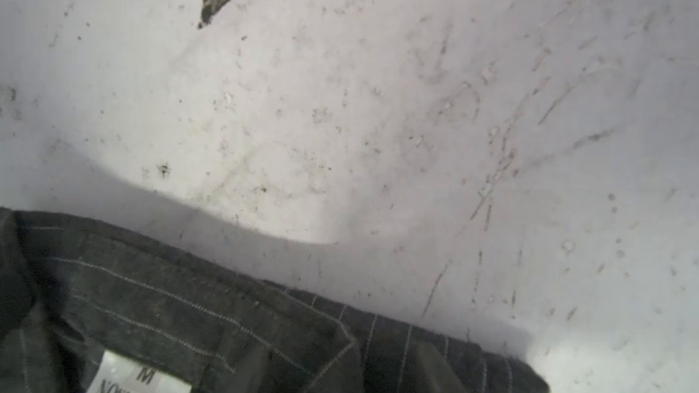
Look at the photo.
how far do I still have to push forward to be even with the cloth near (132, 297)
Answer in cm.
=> 2.7 centimeters
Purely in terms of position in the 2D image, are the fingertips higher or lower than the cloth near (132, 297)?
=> lower
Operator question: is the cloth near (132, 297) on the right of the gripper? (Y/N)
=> N
